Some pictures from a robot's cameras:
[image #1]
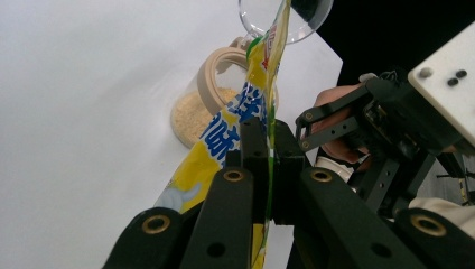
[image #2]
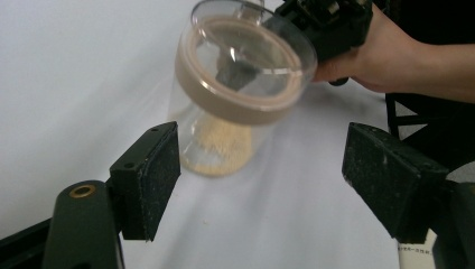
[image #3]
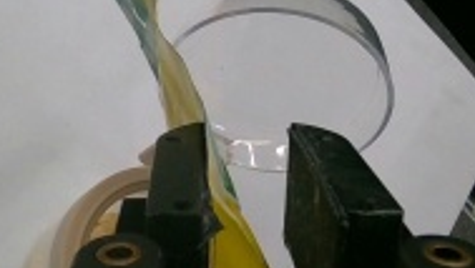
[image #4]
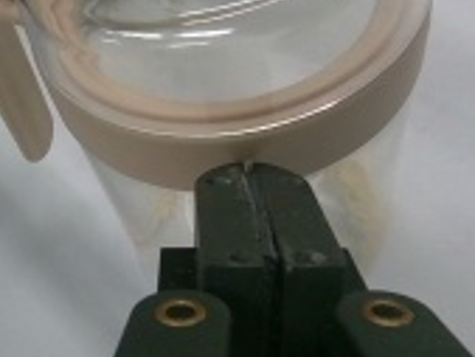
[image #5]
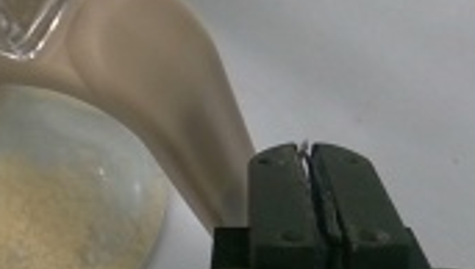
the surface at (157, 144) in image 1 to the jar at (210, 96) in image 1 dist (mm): 91
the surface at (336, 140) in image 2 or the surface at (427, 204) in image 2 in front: surface at (427, 204) in image 2
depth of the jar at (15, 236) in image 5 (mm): 156
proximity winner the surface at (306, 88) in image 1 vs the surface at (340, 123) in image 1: surface at (340, 123) in image 1
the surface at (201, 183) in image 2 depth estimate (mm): 192
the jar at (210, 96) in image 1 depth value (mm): 199
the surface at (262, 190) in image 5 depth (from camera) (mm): 84
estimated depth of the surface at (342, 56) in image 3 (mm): 178
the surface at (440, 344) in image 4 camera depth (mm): 66
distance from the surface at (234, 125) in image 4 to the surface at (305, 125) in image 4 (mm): 12
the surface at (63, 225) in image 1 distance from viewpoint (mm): 189
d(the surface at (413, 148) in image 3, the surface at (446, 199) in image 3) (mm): 46
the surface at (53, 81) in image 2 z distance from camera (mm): 198
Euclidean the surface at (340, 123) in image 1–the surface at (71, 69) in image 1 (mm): 249
